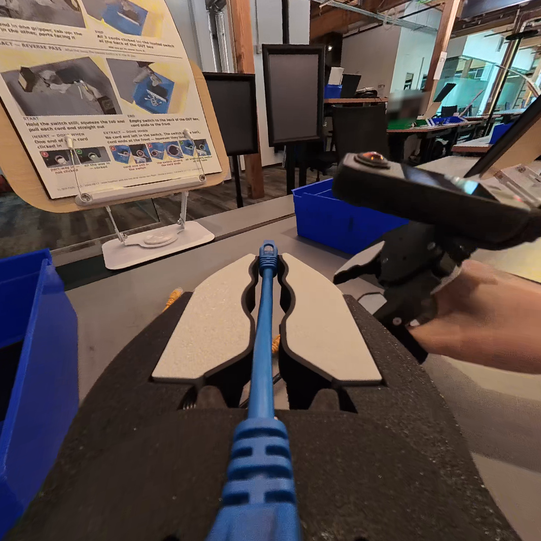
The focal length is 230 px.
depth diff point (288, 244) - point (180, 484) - 45.1cm
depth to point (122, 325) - 31.1cm
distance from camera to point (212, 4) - 336.5cm
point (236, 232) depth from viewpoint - 56.7cm
